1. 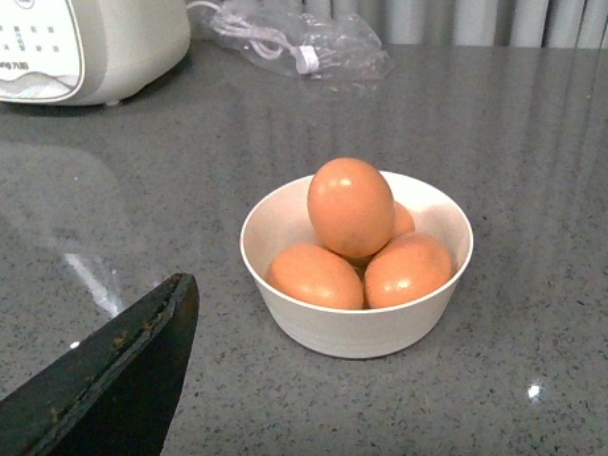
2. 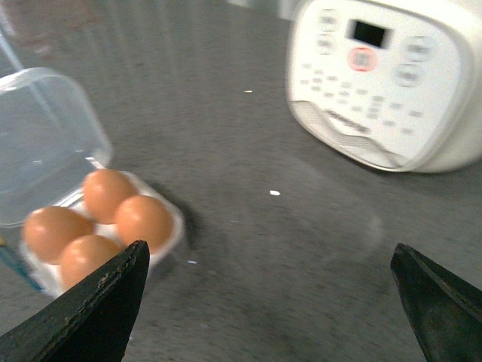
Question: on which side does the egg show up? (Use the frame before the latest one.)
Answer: right

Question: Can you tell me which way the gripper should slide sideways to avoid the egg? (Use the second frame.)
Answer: right

